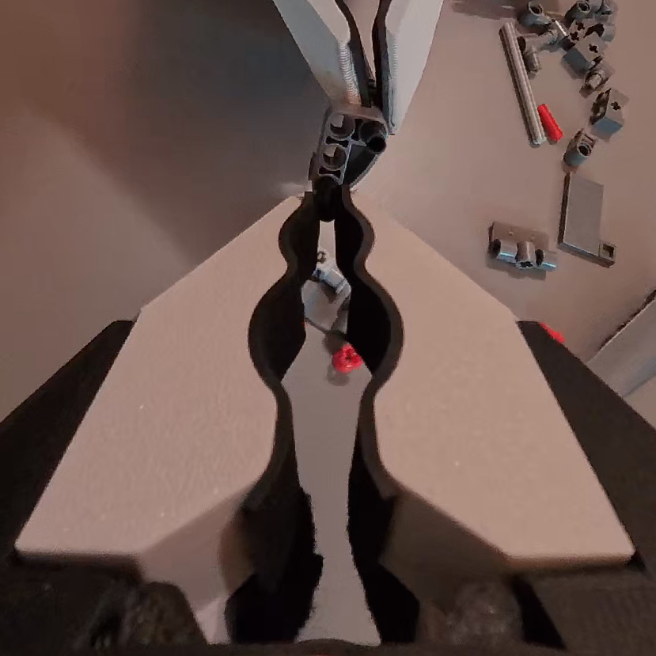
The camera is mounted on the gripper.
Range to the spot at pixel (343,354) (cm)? 19.5 centimeters.
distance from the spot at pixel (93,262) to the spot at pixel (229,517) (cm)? 13.6 centimeters.
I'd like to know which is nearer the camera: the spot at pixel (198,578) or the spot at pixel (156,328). The spot at pixel (198,578).
